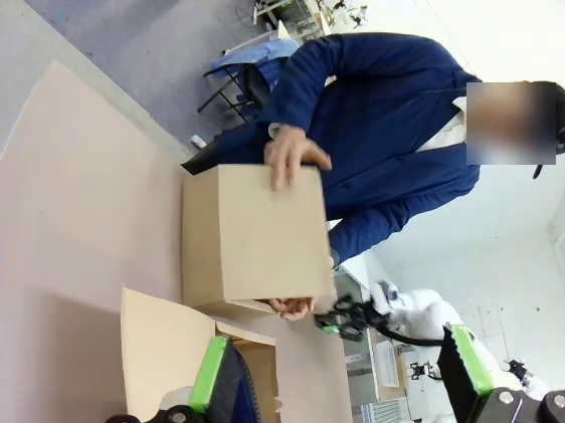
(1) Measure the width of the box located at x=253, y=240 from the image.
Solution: 10.5 inches
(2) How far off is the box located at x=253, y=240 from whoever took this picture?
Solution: 24.6 inches
